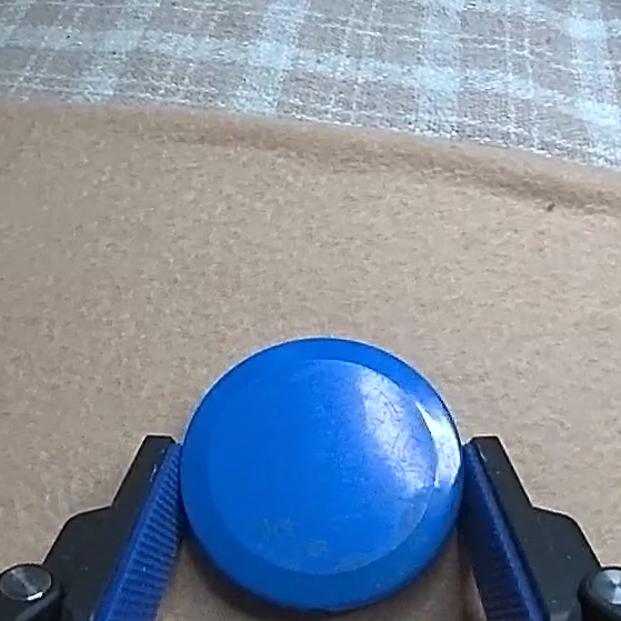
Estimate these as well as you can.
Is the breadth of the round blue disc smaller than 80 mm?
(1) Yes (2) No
(1)
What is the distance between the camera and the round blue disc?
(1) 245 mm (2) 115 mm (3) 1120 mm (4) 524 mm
(2)
